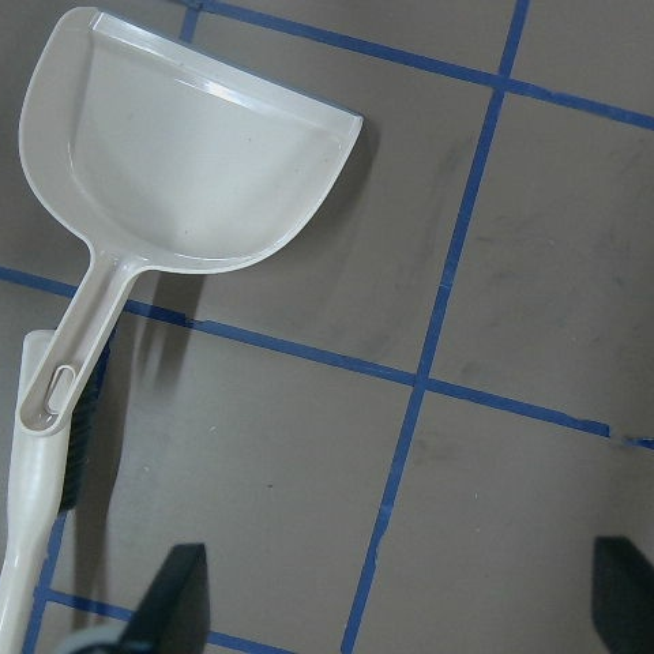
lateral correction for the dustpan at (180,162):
left
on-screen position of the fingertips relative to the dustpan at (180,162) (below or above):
below
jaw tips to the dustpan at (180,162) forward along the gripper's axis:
0.34 metres
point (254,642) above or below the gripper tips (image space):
below
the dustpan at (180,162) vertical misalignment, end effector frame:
0.15 metres up
